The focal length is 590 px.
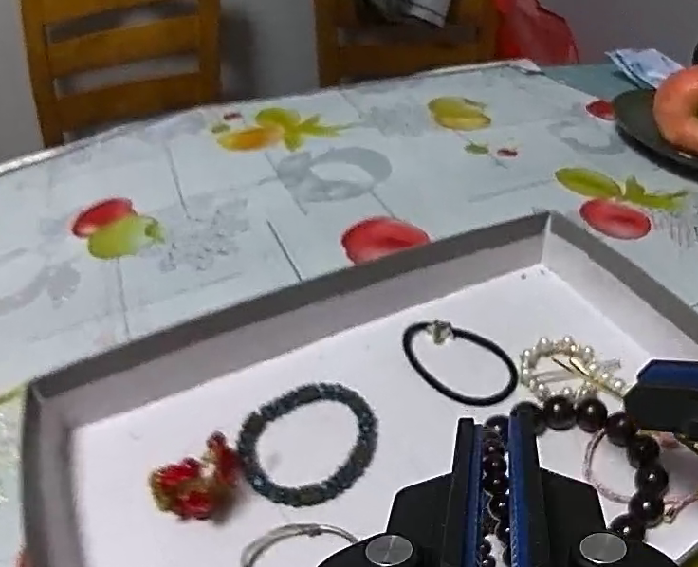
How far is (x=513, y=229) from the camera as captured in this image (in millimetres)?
317

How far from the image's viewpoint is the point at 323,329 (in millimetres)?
294

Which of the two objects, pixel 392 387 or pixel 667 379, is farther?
pixel 392 387

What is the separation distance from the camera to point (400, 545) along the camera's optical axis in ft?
0.264

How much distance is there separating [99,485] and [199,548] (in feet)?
0.194

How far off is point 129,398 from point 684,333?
10.66 inches

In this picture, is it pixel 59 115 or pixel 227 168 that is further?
pixel 59 115

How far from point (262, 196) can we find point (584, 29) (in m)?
1.161

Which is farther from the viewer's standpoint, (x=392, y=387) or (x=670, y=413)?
(x=392, y=387)

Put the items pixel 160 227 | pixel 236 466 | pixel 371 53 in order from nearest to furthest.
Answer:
pixel 236 466
pixel 160 227
pixel 371 53

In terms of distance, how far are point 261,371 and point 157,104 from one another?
990mm

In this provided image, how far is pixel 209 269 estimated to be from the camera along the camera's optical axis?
36.0cm

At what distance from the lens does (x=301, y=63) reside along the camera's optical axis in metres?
1.321

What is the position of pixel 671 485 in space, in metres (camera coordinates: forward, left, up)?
(0.209, -0.133, -0.088)

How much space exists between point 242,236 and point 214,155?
0.140 m

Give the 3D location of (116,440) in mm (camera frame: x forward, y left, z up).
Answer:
(253, 113, -71)

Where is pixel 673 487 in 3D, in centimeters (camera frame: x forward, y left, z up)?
(20.8, -13.4, -8.8)

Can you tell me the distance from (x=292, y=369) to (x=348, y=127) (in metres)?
0.306

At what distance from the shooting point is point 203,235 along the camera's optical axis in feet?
1.282

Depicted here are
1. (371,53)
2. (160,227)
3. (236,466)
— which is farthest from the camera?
(371,53)

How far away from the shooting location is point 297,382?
276 millimetres

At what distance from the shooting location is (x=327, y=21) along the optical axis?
1.127 meters

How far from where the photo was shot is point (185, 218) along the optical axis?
1.345ft
